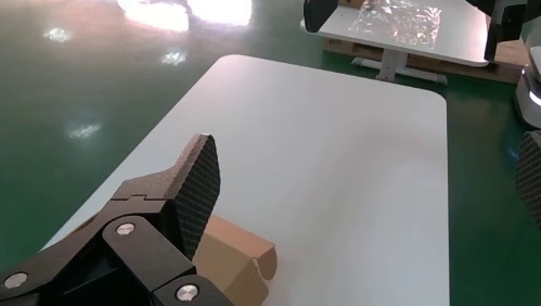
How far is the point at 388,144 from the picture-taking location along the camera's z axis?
2.735 ft

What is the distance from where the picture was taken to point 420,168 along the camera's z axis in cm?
78.3

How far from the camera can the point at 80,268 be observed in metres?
0.11

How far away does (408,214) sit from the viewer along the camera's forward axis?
27.61 inches

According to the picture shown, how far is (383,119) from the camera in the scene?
894 millimetres
